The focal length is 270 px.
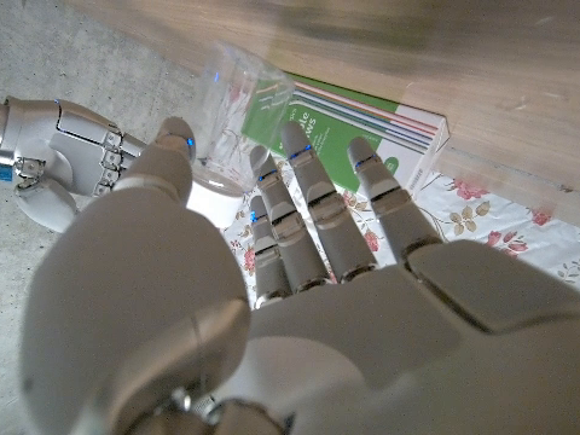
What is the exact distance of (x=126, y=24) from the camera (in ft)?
1.556

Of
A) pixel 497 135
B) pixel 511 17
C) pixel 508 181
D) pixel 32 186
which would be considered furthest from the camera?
pixel 508 181

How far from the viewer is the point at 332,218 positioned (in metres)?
0.119

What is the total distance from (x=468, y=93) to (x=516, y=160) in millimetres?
129

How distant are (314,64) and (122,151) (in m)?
0.238

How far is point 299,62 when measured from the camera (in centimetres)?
24.4

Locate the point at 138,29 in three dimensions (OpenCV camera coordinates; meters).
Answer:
(-0.280, -0.317, 0.472)

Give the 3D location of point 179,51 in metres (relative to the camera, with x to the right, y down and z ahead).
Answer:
(-0.214, -0.292, 0.501)

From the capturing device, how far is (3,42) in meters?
0.493

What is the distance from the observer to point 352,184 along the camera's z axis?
0.253 meters

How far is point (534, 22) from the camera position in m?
0.095

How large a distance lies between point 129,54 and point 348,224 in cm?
82.3

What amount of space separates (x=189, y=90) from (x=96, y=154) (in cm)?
65.2

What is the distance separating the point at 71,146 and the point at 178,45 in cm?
26.3

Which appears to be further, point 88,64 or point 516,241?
point 88,64

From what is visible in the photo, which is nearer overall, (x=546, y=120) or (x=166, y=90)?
(x=546, y=120)

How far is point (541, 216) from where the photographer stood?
19.32 inches

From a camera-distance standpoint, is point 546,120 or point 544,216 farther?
point 544,216

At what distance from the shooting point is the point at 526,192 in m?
0.377

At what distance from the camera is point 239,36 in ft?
0.801

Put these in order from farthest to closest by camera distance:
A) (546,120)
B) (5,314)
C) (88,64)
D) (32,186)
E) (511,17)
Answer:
(5,314) > (88,64) > (32,186) > (546,120) > (511,17)

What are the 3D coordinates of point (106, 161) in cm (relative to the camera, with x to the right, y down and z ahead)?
(-21.8, -6.1, 29.7)

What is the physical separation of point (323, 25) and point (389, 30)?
0.135 feet
